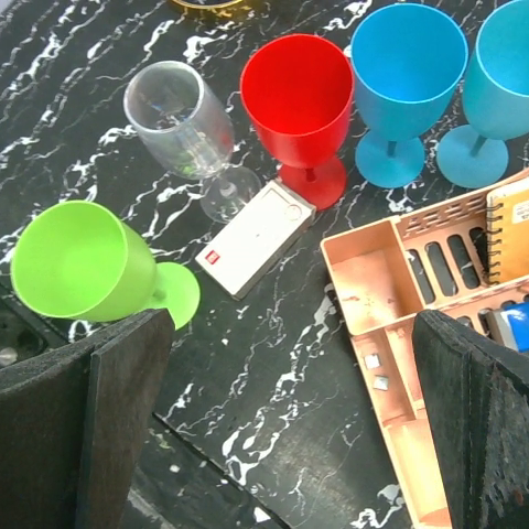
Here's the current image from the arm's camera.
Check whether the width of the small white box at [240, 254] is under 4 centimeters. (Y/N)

N

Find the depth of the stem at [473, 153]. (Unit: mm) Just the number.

453

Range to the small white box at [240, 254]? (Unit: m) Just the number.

0.423

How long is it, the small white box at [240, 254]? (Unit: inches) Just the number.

4.5

